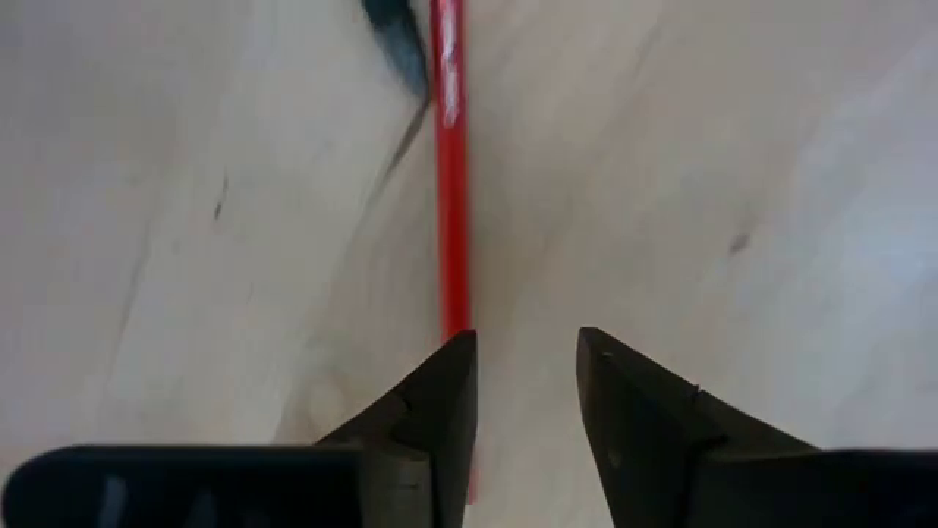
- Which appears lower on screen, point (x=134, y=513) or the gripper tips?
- point (x=134, y=513)
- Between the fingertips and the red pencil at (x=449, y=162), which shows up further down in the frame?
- the fingertips
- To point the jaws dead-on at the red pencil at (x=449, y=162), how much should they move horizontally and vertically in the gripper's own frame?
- left by 0.016 m; up by 0.041 m
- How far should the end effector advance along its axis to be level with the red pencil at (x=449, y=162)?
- 0.018 m
